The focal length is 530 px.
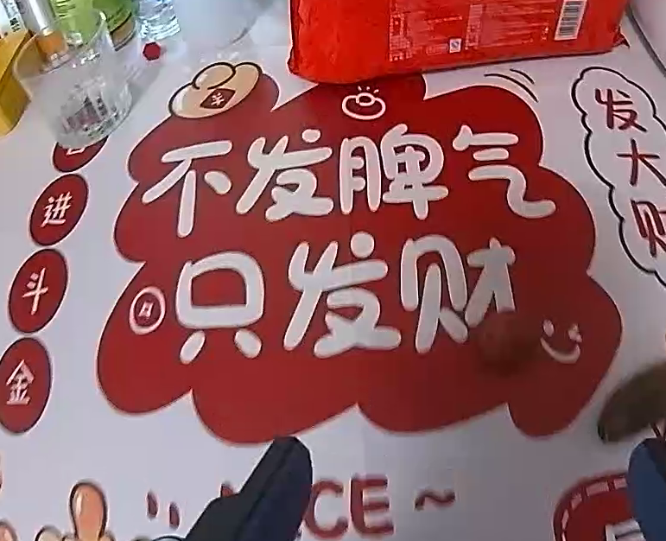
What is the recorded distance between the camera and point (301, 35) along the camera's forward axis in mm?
369

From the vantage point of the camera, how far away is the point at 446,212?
33.6 cm

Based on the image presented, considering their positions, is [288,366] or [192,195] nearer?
[288,366]

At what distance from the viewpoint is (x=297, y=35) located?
0.371 m

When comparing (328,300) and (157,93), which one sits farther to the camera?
(157,93)

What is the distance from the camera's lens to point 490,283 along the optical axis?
30.9cm

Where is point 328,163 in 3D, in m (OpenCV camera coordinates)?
(-0.005, -0.073, 0.364)

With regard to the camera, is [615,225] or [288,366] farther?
[615,225]

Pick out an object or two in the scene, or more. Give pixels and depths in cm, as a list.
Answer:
- printed worktop (379, 415): 27.7 cm

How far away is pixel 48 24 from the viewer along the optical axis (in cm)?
41.3

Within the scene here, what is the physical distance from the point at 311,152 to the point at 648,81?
30.3 centimetres

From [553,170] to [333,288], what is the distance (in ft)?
0.578

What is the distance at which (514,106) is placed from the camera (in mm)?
380

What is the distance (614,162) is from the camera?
348mm

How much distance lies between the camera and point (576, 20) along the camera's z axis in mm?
369

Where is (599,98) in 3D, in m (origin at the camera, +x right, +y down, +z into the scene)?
(0.212, -0.148, 0.382)

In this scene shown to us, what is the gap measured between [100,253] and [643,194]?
387mm

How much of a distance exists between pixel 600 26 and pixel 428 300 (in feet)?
0.951
